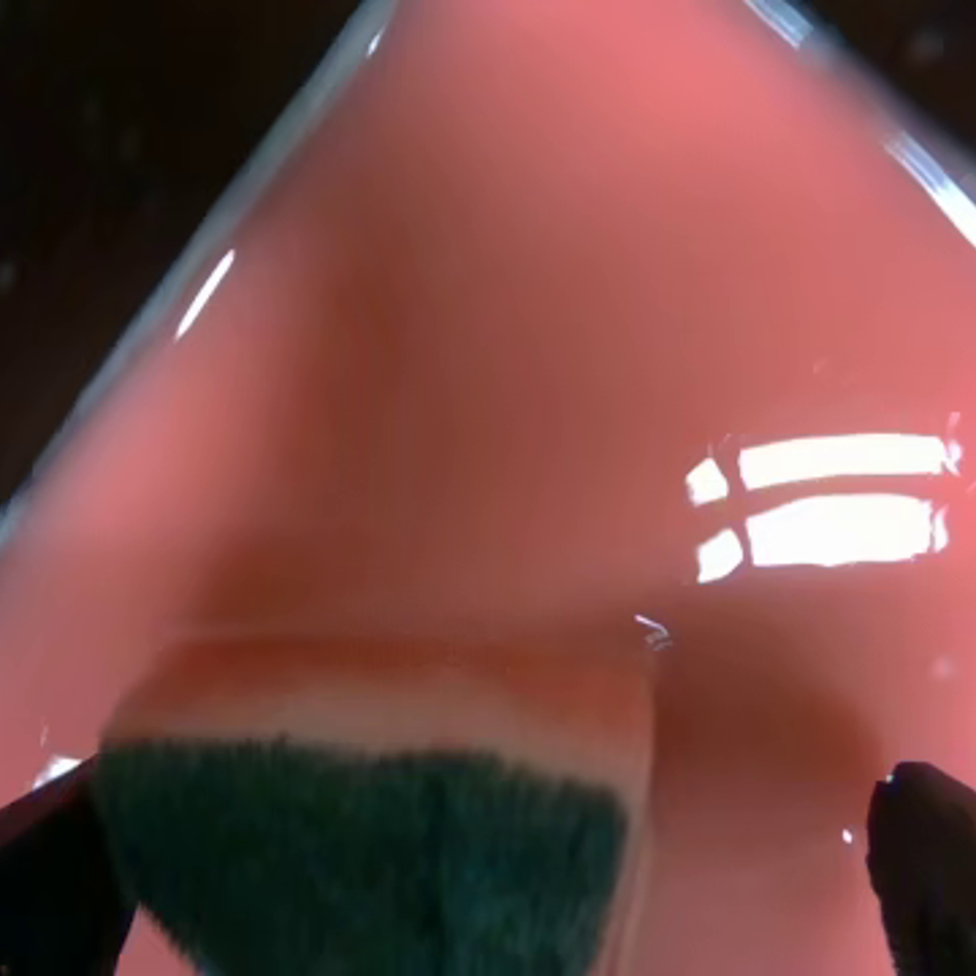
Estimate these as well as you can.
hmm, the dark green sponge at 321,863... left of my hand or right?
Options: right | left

left

